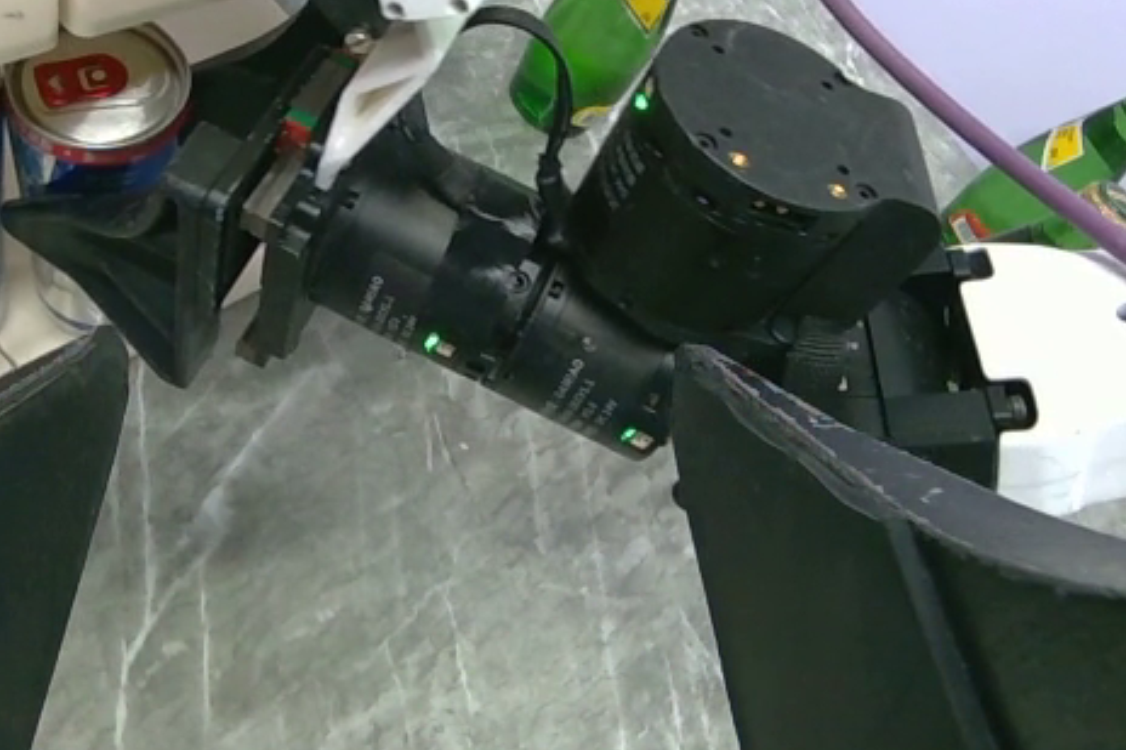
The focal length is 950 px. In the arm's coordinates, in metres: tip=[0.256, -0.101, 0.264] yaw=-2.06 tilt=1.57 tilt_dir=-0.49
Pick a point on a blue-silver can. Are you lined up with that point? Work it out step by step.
Blue-silver can: at (93, 108)
Where the gripper would land if lowered straight down: (149, 721)
Offset right in the image ≈ -0.066 m
Offset up in the image ≈ 0.118 m
Image right, in the arm's axes = (cos(yaw), sin(yaw)) = (cos(-2.06), sin(-2.06)) = (-0.470, -0.883)
Image up, in the arm's axes = (-sin(yaw), cos(yaw)) = (0.883, -0.470)
Move = offset right * image right + offset up * image up = -0.066 * (-0.470, -0.883) + 0.118 * (0.883, -0.470) = (0.135, 0.003) m
New position = tip + move = (0.256, -0.101) + (0.135, 0.003) = (0.391, -0.098) m
Distance to move = sqrt(0.135^2 + 0.003^2) = 0.135 m
Lined up (within 0.02 m)? 0.135 >= 0.02, so no
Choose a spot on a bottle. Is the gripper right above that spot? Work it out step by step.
Bottle: at (612, 10)
Where the gripper would land if lowered straight down: (149, 721)
Offset right in the image ≈ 0.166 m
Offset up in the image ≈ 0.360 m
Image right, in the arm's axes = (cos(yaw), sin(yaw)) = (cos(-2.06), sin(-2.06)) = (-0.470, -0.883)
Image up, in the arm's axes = (-sin(yaw), cos(yaw)) = (0.883, -0.470)
Move = offset right * image right + offset up * image up = 0.166 * (-0.470, -0.883) + 0.360 * (0.883, -0.470) = (0.240, -0.316) m
New position = tip + move = (0.256, -0.101) + (0.240, -0.316) = (0.496, -0.417) m
Distance to move = sqrt(0.240^2 + (-0.316)^2) = 0.397 m
Lined up (within 0.02 m)? 0.397 >= 0.02, so no
